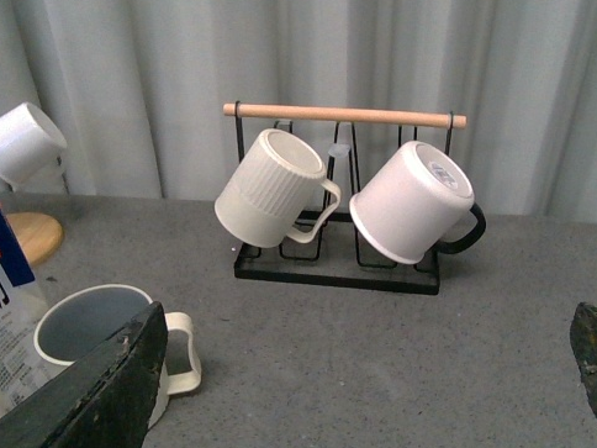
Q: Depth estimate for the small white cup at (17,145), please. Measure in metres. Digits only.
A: 0.529
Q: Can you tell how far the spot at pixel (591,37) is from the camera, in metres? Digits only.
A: 0.564
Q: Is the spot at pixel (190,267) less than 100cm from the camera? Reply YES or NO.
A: YES.
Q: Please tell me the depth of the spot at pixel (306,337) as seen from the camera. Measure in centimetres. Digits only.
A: 48.0
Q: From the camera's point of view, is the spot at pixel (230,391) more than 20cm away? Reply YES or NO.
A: YES.
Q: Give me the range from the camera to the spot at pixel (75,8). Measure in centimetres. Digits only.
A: 55.9
